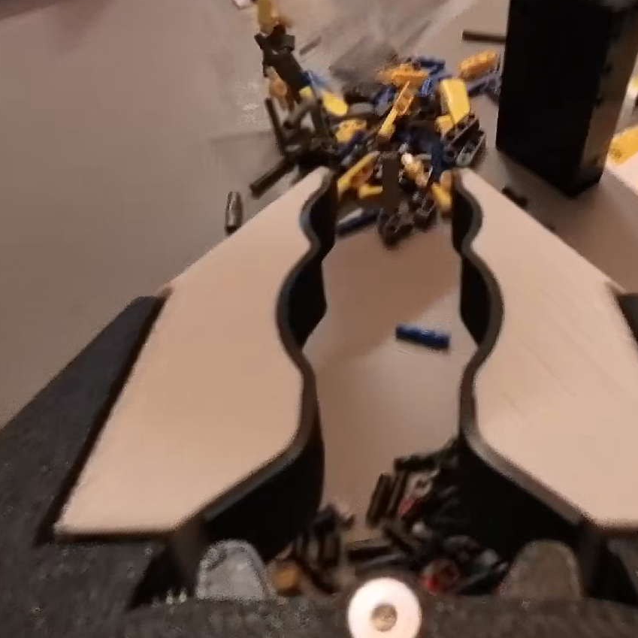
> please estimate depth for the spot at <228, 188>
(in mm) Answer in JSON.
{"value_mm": 329}
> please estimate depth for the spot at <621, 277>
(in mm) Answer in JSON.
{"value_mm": 261}
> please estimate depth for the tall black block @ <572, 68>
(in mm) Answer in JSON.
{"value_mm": 238}
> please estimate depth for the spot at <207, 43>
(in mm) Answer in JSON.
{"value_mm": 408}
